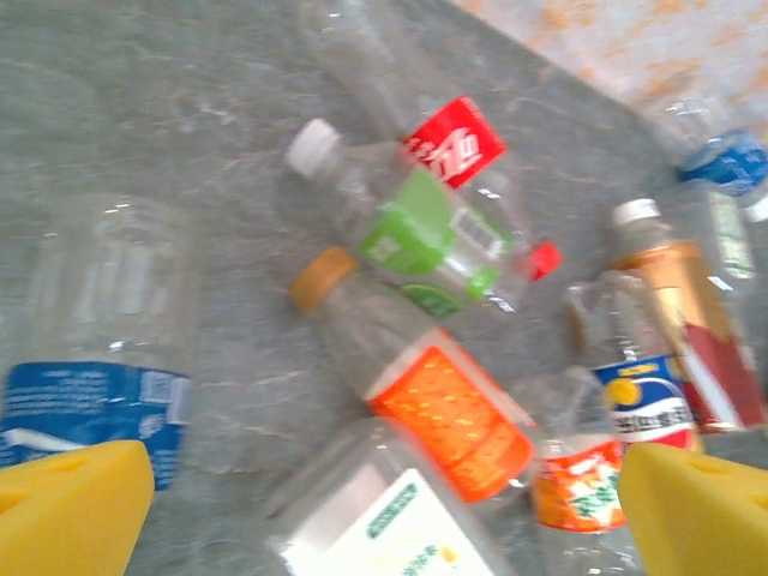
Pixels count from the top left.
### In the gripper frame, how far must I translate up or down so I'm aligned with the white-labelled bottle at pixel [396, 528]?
down by 11.5 cm

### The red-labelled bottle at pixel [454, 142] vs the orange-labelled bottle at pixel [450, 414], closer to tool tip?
the orange-labelled bottle

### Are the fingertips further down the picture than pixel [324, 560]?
no

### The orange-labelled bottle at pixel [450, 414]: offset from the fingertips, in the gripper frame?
right by 3.3 cm, then down by 8.4 cm, then forward by 11.3 cm

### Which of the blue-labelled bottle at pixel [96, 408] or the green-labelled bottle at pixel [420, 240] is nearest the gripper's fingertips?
the blue-labelled bottle

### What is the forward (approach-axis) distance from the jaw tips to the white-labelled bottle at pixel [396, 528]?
7.3 cm

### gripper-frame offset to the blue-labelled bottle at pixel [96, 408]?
left by 10.4 cm, then down by 4.1 cm, then forward by 6.3 cm

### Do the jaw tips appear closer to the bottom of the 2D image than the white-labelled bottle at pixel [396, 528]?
no

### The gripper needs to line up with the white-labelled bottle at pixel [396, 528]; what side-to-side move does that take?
right by 0.6 cm

